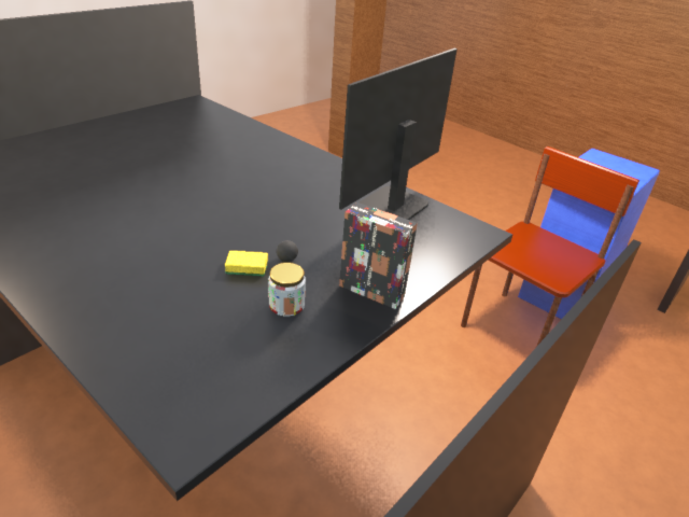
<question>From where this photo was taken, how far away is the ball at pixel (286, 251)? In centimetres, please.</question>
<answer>Around 136 centimetres.</answer>
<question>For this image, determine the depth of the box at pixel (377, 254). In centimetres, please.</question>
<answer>That's 122 centimetres.</answer>
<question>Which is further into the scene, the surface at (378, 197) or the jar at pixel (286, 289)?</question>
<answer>The surface at (378, 197) is further away.</answer>
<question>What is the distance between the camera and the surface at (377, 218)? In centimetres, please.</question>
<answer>Depth: 120 centimetres.</answer>
